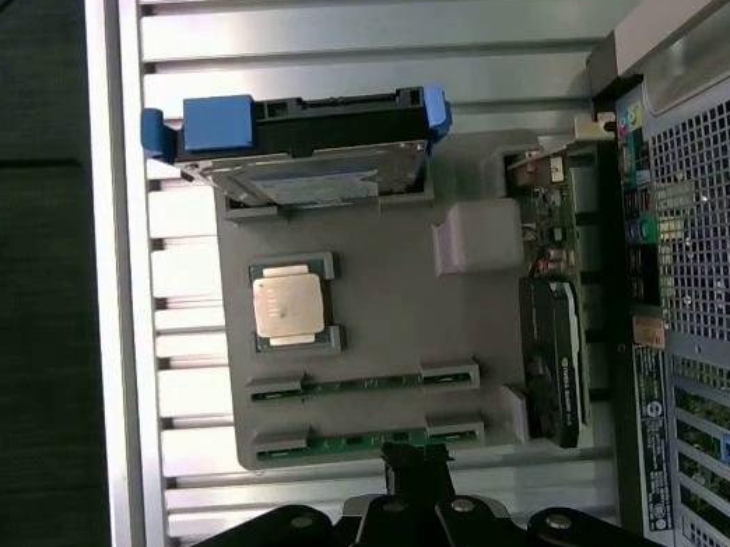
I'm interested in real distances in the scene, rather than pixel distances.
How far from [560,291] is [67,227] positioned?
1209 millimetres

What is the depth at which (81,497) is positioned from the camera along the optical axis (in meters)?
1.215

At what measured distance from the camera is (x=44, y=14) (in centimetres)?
124.6

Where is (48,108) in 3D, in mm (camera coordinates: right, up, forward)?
(-705, 368, 1239)

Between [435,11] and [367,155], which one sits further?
[435,11]

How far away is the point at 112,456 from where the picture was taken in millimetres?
376

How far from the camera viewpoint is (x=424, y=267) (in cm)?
36.2

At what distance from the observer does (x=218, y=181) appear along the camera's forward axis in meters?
0.249

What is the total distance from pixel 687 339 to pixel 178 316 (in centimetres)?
31.0

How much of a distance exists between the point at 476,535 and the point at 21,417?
139.0cm

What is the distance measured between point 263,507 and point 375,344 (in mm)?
133

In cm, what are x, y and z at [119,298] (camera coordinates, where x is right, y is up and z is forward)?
(-16.4, -1.7, 37.4)

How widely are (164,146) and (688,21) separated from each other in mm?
234

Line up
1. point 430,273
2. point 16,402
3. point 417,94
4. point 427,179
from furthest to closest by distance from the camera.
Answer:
1. point 16,402
2. point 430,273
3. point 427,179
4. point 417,94

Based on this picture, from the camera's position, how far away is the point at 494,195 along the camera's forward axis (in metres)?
0.335

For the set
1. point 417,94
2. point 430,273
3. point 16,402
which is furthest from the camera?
point 16,402

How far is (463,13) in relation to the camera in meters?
0.370

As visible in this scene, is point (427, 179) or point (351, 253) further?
point (351, 253)

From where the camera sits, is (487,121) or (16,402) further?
(16,402)

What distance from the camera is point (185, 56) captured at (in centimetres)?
37.4

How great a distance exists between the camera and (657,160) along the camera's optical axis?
0.306 metres

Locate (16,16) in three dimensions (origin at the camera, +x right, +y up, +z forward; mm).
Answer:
(-787, 581, 1251)

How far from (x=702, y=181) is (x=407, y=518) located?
245 mm
